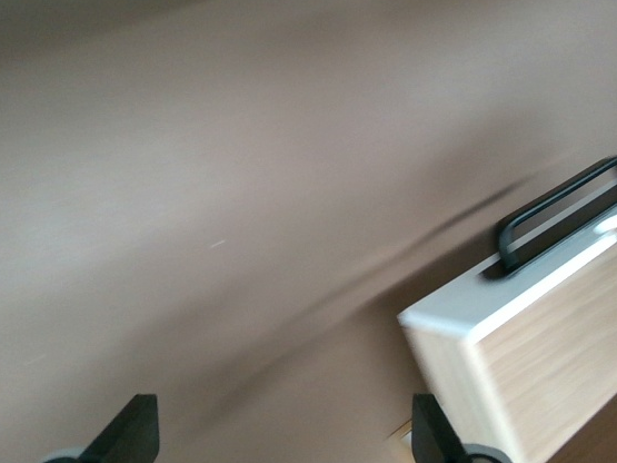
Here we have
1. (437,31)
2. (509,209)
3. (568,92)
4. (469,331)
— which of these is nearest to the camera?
(469,331)

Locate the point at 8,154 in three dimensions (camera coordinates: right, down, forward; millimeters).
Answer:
(-227, -58, 327)

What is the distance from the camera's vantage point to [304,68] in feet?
1.369

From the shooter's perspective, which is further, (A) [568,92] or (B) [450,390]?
(A) [568,92]

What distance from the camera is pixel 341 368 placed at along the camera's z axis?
0.427 metres

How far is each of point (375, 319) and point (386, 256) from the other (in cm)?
6.6

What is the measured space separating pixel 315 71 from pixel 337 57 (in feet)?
0.098

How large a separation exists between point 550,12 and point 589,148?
0.593ft

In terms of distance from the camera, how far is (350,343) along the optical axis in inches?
16.97

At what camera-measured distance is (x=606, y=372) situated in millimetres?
403

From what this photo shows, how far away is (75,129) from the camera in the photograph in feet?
1.128

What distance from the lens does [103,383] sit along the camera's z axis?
347 mm

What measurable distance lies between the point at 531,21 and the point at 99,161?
0.519 metres

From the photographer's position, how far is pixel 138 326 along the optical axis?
358mm

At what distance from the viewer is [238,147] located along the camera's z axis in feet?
1.287

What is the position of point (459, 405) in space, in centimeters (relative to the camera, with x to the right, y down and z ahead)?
(11.4, 13.1, 32.0)

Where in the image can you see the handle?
(566,215)
